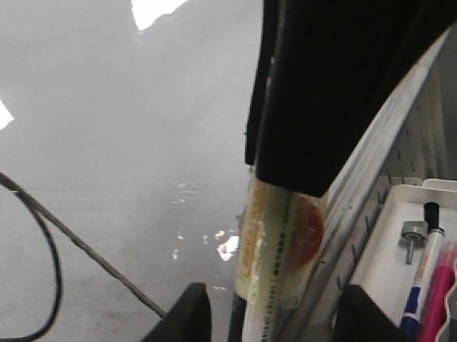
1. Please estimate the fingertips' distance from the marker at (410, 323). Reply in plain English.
The distance from the fingertips to the marker at (410, 323) is 31.8cm.
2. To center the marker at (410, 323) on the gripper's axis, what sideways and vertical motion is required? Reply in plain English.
The alignment correction needed for the marker at (410, 323) in the tool frame is 11.7cm right and 17.9cm down.
